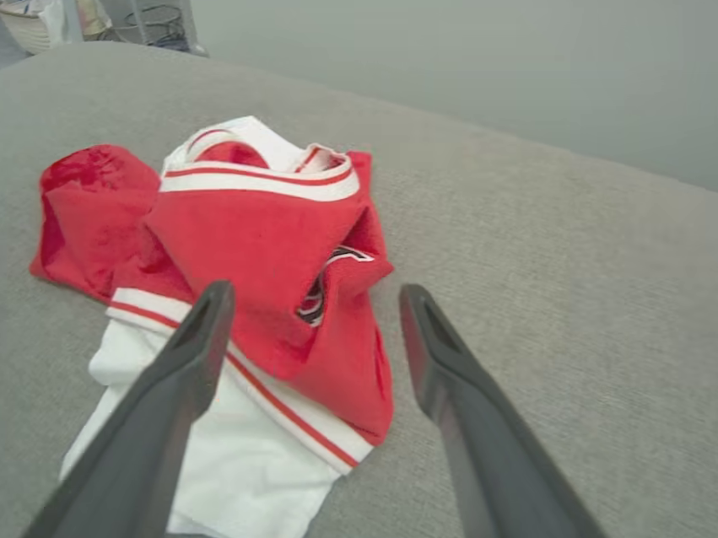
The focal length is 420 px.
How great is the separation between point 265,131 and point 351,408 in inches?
9.04

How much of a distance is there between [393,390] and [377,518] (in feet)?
0.19

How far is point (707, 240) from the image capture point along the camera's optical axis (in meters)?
0.33

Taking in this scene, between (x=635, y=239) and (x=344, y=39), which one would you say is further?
(x=344, y=39)

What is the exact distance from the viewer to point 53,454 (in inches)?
7.56

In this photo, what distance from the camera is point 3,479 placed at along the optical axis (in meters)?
0.18

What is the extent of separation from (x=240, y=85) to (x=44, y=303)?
0.978 feet

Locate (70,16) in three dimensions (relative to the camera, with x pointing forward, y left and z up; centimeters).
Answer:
(99.9, 79.1, 70.0)

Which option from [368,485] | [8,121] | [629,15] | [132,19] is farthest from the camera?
[132,19]

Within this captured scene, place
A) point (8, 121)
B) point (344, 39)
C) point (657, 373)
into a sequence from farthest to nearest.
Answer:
point (344, 39)
point (8, 121)
point (657, 373)

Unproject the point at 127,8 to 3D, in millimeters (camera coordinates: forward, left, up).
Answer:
(1546, 953, 1090)

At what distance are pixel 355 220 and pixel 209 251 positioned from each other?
7.0 centimetres

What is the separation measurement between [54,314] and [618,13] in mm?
611

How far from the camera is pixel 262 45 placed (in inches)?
27.62

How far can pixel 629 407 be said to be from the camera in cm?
23.1

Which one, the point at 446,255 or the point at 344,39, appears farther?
the point at 344,39

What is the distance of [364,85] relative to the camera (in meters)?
0.67

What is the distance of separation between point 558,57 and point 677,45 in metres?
0.12

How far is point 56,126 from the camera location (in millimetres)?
352

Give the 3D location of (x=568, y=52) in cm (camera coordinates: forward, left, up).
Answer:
(51.8, -24.9, 26.0)

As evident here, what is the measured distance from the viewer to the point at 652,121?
532 millimetres

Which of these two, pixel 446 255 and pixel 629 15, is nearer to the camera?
pixel 446 255

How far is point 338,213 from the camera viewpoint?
189mm
